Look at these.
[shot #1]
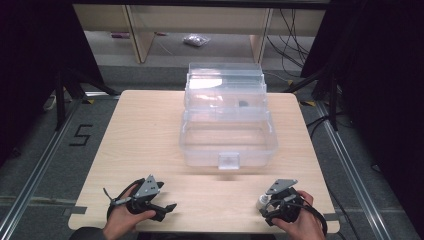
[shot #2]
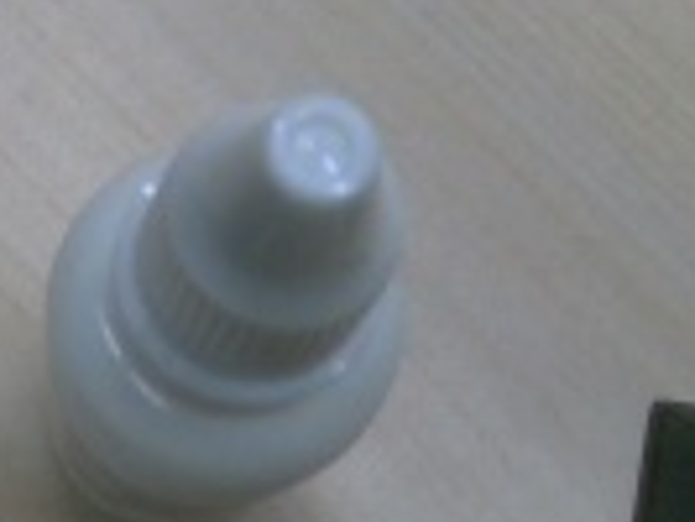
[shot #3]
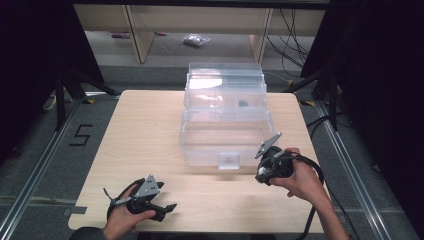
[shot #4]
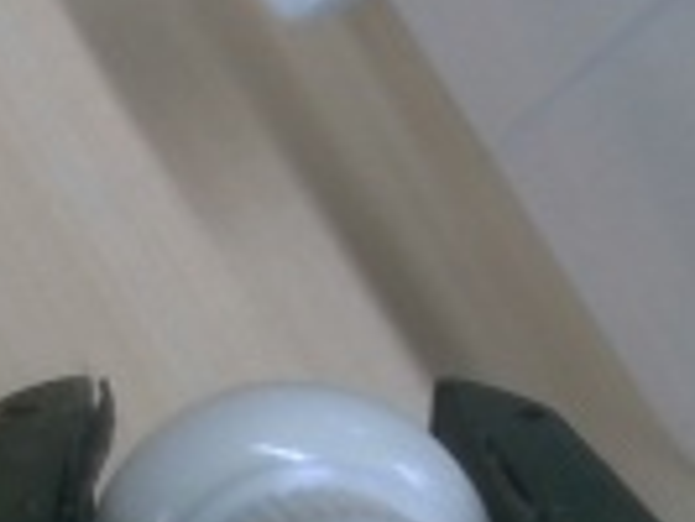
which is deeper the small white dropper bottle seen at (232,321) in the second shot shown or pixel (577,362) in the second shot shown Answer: Pixel (577,362) in the second shot shown.
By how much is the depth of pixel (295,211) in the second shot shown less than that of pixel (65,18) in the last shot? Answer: 15.7 centimeters.
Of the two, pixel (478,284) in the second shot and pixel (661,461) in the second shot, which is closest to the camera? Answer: Pixel (661,461) in the second shot.
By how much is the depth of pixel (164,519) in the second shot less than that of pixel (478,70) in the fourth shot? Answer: 10.0 centimeters.
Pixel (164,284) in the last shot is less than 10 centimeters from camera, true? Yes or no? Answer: No.
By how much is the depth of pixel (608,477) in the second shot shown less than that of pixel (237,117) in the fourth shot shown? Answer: 7.1 centimeters.
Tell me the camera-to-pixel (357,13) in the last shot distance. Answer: 23.5 centimeters.
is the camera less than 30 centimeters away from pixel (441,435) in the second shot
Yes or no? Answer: Yes.
